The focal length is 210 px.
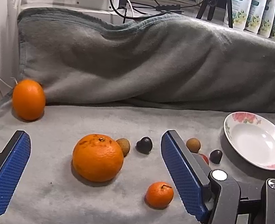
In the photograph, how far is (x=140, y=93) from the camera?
0.433m

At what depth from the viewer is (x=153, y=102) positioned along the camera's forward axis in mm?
477

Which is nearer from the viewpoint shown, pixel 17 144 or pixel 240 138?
pixel 17 144

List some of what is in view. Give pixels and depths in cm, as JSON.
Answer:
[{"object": "small orange", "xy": [159, 194], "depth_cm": 25.8}]

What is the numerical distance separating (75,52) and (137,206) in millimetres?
299

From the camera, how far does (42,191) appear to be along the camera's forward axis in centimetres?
24.6

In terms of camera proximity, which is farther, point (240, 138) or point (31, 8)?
point (240, 138)

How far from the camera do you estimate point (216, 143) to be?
15.87 inches

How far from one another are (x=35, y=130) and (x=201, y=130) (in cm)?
32.8

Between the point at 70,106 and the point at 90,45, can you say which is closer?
the point at 90,45

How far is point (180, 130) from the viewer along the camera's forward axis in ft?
1.366

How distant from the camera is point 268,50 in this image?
0.431m

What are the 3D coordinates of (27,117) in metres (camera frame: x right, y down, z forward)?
(-0.198, 0.014, 0.342)

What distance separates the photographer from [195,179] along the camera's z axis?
84mm

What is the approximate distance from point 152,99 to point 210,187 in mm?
392

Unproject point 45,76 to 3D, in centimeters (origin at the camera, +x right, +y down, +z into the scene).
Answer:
(-18.5, -6.9, 38.8)

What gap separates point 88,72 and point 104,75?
0.108ft

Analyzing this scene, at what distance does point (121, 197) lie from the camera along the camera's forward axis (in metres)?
0.272
